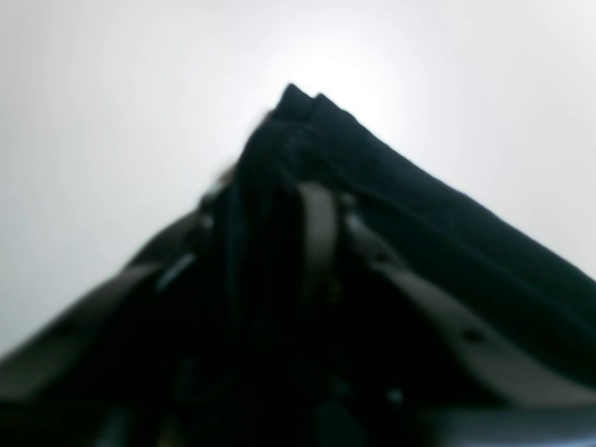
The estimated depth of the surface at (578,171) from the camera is 7 inches.
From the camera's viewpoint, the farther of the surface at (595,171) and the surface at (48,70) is the surface at (595,171).
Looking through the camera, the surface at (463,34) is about 7 inches away.
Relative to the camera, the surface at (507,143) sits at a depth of 7 inches.
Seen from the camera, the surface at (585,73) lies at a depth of 7 inches.
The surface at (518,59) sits 7 inches from the camera.
